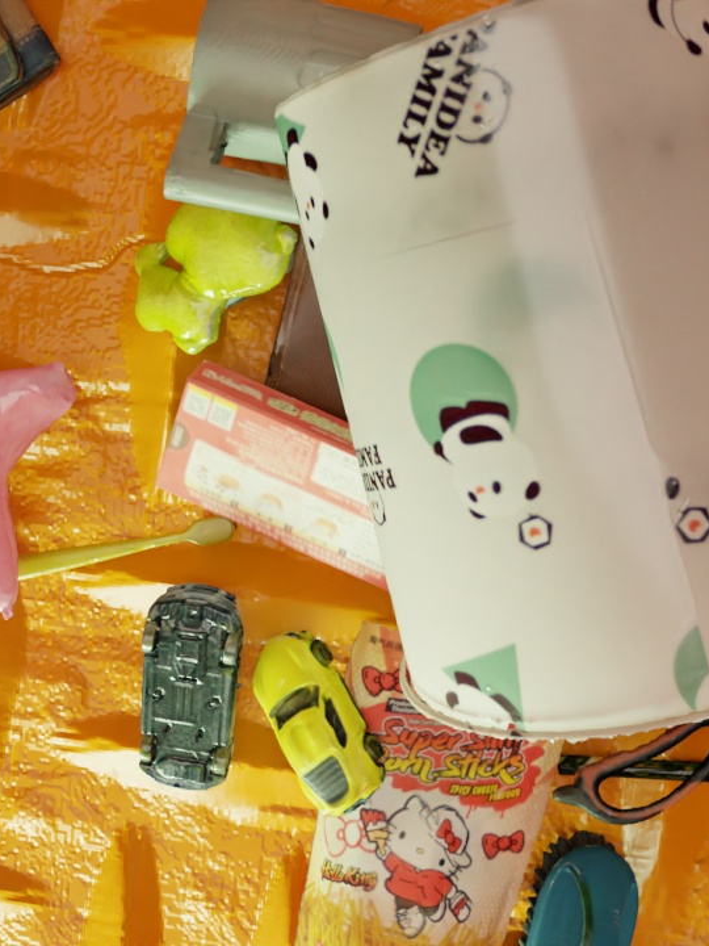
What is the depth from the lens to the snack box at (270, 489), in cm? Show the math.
Edges: (159, 466), (383, 569)
Real span across the view: about 13.2 cm
Apparent span = sqrt((383 - 159)^2 + (569 - 466)^2) = 247 px
Focal length: about 1200 px
Distance from the camera = focal length * real span / apparent span = 1200 * 13.2 / 247 = 64.1 cm
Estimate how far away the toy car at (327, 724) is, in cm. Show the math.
Edges: (273, 637), (359, 803)
Real span across the view: about 10.1 cm
Apparent span = sqrt((359 - 273)^2 + (803 - 637)^2) = 187 px
Distance from the camera = focal length * real span / apparent span = 1200 * 10.1 / 187 = 64.8 cm
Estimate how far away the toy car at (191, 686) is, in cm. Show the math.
Edges: (193, 584), (189, 789)
Real span across the view: about 11.5 cm
Apparent span = sqrt((193 - 189)^2 + (789 - 584)^2) = 205 px
Distance from the camera = focal length * real span / apparent span = 1200 * 11.5 / 205 = 67.3 cm
